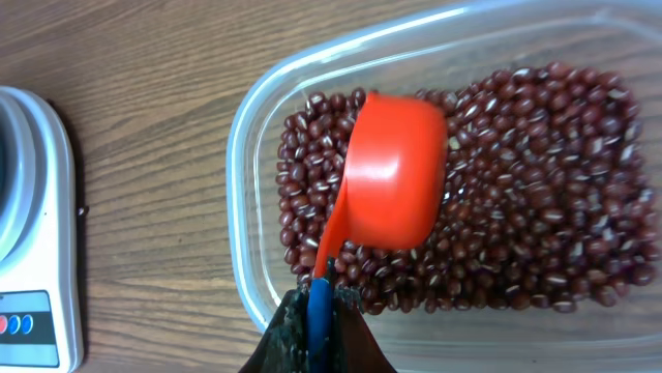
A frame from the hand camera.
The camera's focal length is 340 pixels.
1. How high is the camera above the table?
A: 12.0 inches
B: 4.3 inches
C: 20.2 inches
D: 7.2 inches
D
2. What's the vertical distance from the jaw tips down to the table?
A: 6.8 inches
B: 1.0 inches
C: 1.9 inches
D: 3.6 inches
D
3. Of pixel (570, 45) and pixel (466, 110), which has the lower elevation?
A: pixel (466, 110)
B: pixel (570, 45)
B
